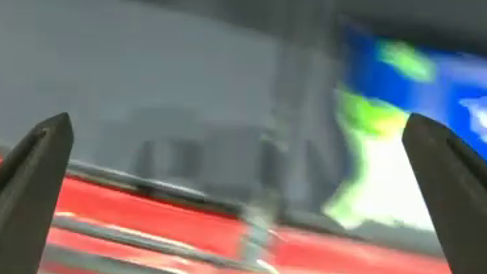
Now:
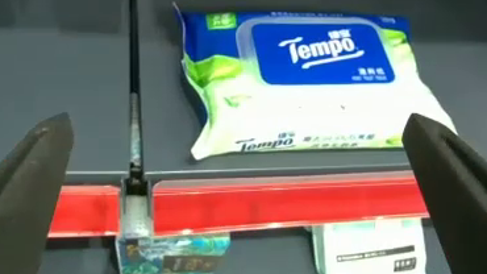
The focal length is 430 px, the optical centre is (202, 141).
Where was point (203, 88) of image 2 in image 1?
[354, 131]
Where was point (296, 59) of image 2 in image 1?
[482, 129]
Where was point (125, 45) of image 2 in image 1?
[277, 46]
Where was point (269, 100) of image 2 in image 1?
hidden
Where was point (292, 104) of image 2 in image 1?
hidden
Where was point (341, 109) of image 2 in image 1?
out of view
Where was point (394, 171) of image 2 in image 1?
out of view
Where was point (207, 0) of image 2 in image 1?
[383, 2]
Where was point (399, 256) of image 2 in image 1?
out of view
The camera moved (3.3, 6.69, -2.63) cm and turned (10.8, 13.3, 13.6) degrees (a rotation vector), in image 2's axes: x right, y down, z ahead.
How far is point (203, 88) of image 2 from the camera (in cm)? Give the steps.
Match in image 1: (354, 131)
Lens distortion: small
With the camera's turn undone = (354, 131) rotated by (-10.8, -13.3, -13.6) degrees = (253, 188)
Disparity in y = 188 - 88 = 100 px
Pixels from centre = 188 - 141 = 47 px
Depth = (focal length × move down - pixels from centre × move ahead) / disparity = (430 × 6.69 - 47 × (-2.63)) / 100 = (2876.7 - (-123.61)) / 100 = 3000.31 / 100 = 30.0 cm
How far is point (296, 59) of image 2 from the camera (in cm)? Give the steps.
Match in image 1: (482, 129)
Lens distortion: small
With the camera's turn undone = (482, 129) rotated by (-10.8, -13.3, -13.6) degrees = (357, 159)
Disparity in y = 159 - 59 = 100 px
Pixels from centre = 159 - 141 = 18 px
Depth = (focal length × move down - pixels from centre × move ahead) / disparity = (430 × 6.69 - 18 × (-2.63)) / 100 = (2876.7 - (-47.34)) / 100 = 2924.04 / 100 = 29.2 cm
